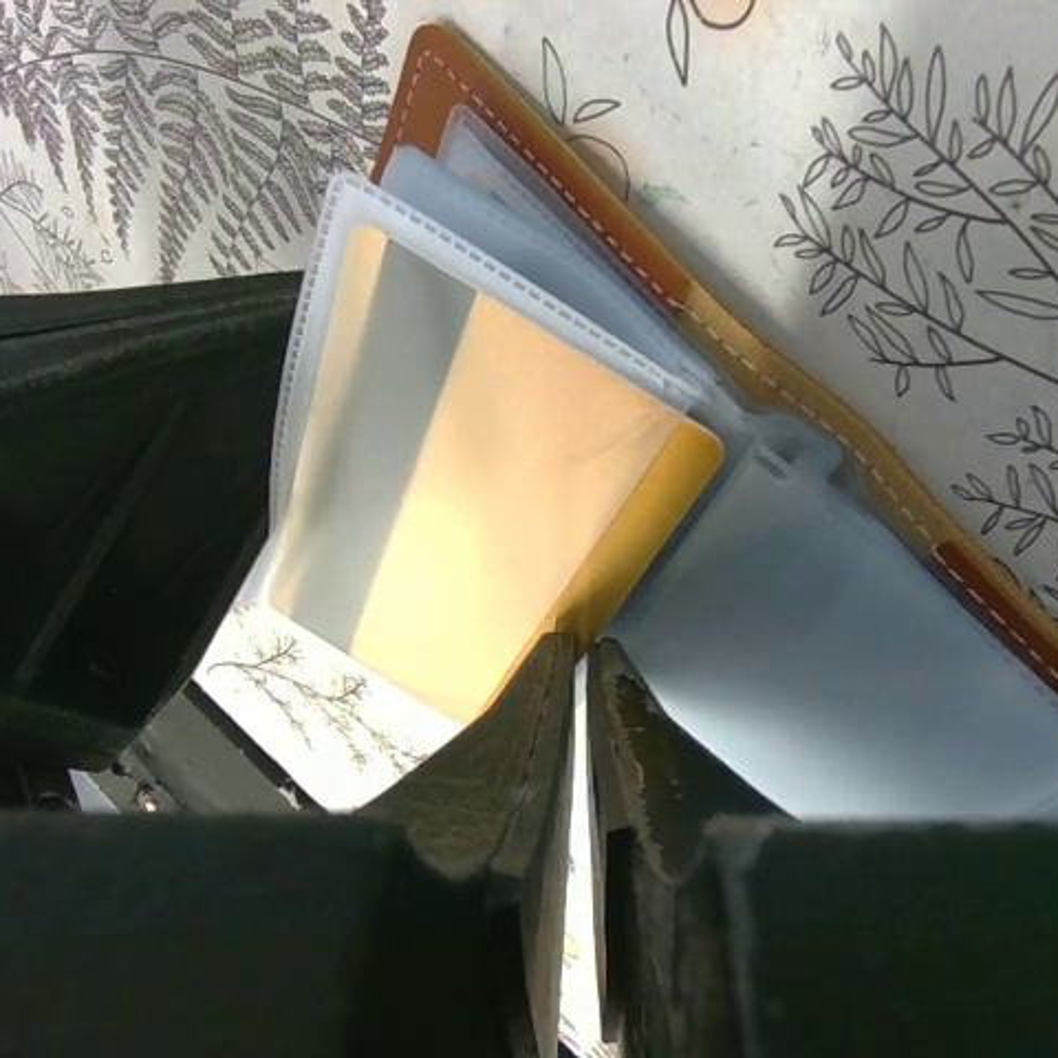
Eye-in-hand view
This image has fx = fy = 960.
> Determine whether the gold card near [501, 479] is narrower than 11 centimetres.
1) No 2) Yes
2)
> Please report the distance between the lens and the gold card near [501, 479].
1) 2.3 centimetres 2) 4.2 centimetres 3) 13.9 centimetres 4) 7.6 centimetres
3)
